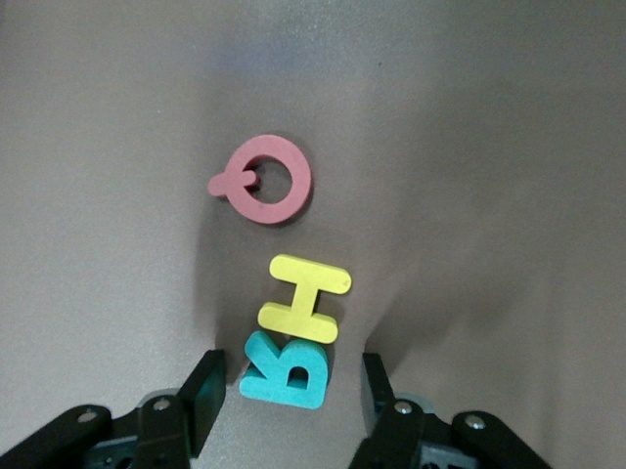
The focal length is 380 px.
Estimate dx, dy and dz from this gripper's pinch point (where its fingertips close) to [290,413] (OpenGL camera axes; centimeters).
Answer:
(0.0, -1.1, 0.6)

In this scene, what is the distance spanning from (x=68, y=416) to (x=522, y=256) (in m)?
0.162

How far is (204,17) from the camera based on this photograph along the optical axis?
0.468ft

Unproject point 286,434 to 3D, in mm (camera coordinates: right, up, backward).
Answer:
(-13, -83, -160)

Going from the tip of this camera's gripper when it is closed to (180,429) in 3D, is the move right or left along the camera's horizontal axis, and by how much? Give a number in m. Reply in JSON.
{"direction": "left", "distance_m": 0.024}

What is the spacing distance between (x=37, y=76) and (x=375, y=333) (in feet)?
0.550

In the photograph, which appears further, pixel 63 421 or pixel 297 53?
pixel 297 53

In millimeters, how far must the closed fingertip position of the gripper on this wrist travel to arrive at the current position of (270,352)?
24

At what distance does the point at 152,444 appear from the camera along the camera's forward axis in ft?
0.291

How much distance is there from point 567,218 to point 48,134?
0.207 metres

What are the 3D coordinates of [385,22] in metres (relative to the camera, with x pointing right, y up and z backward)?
(0.026, 0.081, -0.141)

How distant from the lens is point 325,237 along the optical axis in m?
0.150

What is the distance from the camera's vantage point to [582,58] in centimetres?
13.9

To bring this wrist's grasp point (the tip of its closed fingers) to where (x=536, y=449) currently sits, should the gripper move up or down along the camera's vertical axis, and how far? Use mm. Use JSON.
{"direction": "down", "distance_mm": 26}

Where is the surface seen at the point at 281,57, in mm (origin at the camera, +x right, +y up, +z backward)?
(-13, 69, -143)

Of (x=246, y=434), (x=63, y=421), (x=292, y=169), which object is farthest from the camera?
(x=246, y=434)

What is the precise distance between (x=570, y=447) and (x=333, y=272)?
0.406 ft

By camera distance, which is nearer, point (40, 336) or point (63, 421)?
point (63, 421)

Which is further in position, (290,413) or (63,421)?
(290,413)

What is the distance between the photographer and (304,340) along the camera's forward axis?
153 mm

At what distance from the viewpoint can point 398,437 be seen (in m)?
0.096

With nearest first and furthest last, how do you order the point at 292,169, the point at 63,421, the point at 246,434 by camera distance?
the point at 63,421, the point at 292,169, the point at 246,434

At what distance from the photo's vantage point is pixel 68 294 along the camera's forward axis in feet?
0.512

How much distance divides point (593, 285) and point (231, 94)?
0.160 m

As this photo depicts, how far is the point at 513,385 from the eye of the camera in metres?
0.154

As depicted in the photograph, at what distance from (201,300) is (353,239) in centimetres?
6.6

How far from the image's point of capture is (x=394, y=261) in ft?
0.492
